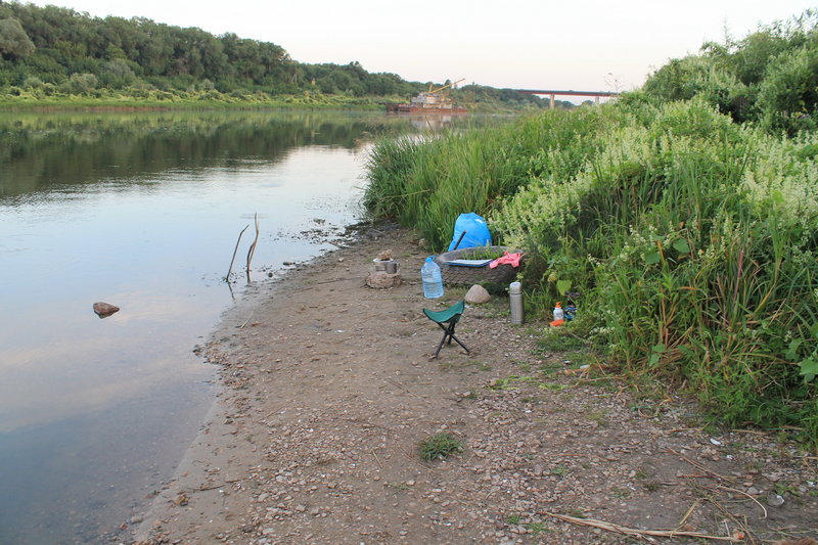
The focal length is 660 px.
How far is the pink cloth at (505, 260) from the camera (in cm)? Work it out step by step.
Opposite edges: (489, 262), (520, 261)
True size ~ 33.2 cm
Size in pixels = sqrt((520 - 489)**2 + (262 - 261)**2) = 31 px
Depth = focal length * true size / size in pixels = 660 * 33.2 / 31 = 706.8 cm
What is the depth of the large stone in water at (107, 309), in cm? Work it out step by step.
Opposite edges: (92, 309), (120, 309)
True size ~ 32.9 cm
Size in pixels = 120 - 92 = 28 px
Depth = focal length * true size / size in pixels = 660 * 32.9 / 28 = 775.5 cm
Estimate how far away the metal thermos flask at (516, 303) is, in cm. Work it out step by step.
Opposite edges: (515, 281), (517, 324)
True size ~ 41.2 cm
Size in pixels = sqrt((517 - 515)**2 + (324 - 281)**2) = 43 px
Depth = focal length * true size / size in pixels = 660 * 41.2 / 43 = 632.4 cm
